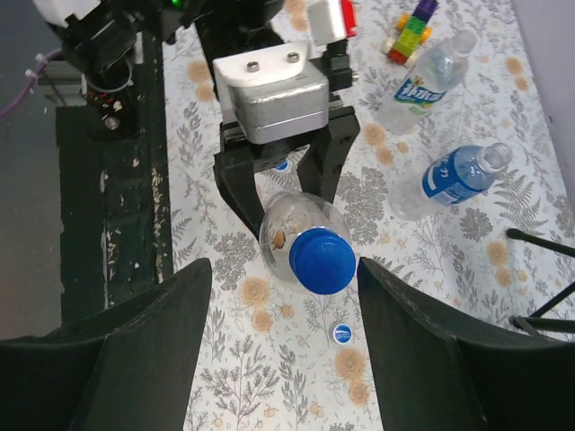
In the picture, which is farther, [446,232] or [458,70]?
[446,232]

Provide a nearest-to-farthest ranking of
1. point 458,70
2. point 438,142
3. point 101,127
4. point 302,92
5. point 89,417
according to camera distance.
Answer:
point 89,417, point 302,92, point 458,70, point 101,127, point 438,142

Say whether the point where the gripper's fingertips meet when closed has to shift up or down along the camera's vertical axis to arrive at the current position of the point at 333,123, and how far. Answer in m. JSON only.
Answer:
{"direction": "up", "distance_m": 0.080}

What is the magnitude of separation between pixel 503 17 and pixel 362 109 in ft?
1.329

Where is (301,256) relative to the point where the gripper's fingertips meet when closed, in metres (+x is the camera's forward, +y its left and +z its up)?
(0.017, -0.008, 0.002)

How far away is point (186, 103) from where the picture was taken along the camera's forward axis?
0.546 meters

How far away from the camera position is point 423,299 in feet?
0.317

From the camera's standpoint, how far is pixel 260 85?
0.159 metres

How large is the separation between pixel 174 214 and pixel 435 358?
47.8 centimetres

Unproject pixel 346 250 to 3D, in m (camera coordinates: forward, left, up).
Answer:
(0.165, -0.027, -0.014)

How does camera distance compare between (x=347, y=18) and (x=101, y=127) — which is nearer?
(x=347, y=18)

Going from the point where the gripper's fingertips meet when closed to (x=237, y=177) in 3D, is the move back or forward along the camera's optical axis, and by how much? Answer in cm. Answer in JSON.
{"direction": "forward", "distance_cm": 7.5}

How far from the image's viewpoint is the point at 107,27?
0.409 m

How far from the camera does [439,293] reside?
555 millimetres

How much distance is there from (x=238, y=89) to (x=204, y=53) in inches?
4.80

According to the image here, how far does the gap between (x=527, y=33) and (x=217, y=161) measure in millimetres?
802

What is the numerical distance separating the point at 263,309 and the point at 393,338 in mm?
417

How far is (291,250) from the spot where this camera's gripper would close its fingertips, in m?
0.029

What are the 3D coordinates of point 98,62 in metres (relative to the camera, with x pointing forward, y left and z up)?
(0.423, 0.229, 0.190)

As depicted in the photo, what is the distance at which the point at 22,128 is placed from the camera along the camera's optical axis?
1.618ft

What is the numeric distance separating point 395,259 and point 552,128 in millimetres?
433

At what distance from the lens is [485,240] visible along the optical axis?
0.592m

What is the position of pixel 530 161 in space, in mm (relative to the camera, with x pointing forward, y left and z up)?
(648, -450, 108)

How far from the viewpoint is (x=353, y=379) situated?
0.501m

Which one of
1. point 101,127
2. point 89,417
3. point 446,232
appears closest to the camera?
point 89,417

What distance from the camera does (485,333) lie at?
0.071 metres

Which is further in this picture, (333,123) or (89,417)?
(333,123)
